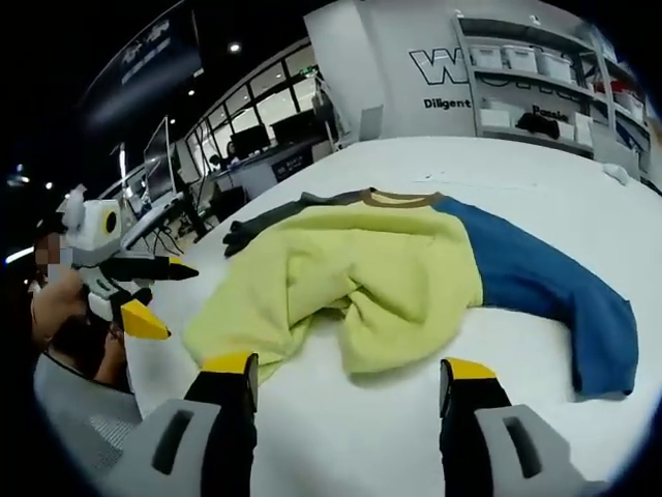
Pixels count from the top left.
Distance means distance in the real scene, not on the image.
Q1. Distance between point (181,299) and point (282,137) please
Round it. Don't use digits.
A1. three hundred sixty-one centimetres

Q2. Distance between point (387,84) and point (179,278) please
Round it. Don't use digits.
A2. two hundred sixty-five centimetres

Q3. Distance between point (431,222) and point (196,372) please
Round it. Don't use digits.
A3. thirty-one centimetres

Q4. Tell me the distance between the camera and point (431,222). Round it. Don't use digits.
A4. twenty-four centimetres

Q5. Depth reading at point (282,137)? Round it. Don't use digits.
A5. three hundred twelve centimetres

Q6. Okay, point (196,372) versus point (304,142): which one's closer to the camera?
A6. point (196,372)

